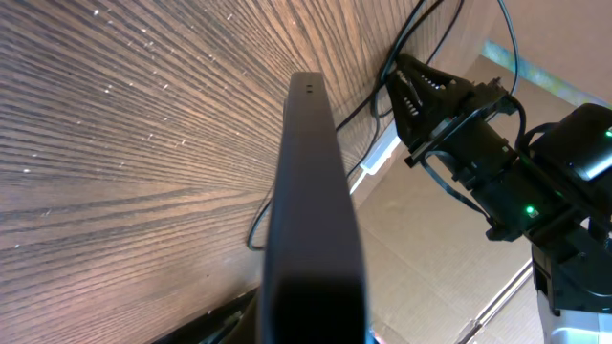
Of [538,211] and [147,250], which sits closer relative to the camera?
[147,250]

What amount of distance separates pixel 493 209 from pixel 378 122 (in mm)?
196

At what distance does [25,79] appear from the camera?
0.097 metres

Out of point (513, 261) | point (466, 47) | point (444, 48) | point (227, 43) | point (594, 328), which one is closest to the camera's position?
point (227, 43)

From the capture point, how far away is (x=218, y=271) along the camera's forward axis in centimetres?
34.4

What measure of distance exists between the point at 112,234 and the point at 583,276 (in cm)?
34.8

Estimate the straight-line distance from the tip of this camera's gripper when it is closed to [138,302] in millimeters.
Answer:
45

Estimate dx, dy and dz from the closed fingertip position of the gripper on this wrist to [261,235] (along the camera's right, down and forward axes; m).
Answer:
(-0.055, 0.044, 0.286)

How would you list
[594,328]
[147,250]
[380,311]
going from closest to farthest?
[147,250] → [594,328] → [380,311]

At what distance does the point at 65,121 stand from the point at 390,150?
50.6 cm

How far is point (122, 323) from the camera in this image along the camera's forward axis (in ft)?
0.226

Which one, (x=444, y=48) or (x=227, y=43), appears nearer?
(x=227, y=43)

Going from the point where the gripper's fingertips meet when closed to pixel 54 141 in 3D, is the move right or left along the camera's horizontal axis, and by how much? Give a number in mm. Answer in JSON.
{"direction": "left", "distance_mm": 95}

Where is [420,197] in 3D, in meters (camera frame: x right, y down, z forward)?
(0.326, 0.072, 0.893)

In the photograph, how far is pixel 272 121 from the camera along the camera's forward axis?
0.753ft

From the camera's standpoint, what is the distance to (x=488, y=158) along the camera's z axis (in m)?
0.287

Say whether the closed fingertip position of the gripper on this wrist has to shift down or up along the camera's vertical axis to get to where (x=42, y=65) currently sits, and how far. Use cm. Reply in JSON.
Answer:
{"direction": "up", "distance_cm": 6.8}

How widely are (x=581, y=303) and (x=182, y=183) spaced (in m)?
0.331

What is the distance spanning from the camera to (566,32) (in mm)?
609

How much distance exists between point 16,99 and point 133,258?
0.437ft

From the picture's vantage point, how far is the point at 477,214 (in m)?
0.842

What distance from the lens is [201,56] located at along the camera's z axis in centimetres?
14.4

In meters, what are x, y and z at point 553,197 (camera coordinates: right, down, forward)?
(0.214, 0.022, 0.267)

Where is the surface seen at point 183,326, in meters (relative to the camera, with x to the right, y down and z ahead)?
(-0.147, 0.183, 0.366)

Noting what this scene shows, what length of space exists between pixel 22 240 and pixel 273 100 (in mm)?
151

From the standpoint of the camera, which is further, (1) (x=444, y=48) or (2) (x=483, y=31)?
(2) (x=483, y=31)

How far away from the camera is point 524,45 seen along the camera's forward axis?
0.719 metres
